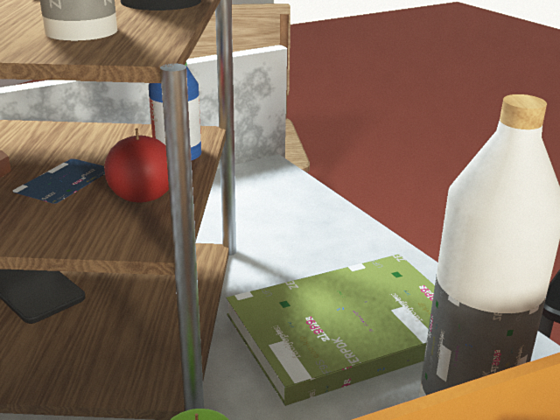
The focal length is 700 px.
| deeper object, the bottle located at column 494, row 254 vs pixel column 87, row 83 | pixel column 87, row 83 |
| the card located at column 61, row 181 camera range | 68.5 cm |
| d(the card located at column 61, row 181, the phone located at column 38, row 293) | 16.6 cm |
| the phone located at column 38, row 293 depth | 78.3 cm |
| farther object (the book located at column 336, row 326 | pixel column 479, row 367) | the book located at column 336, row 326 |
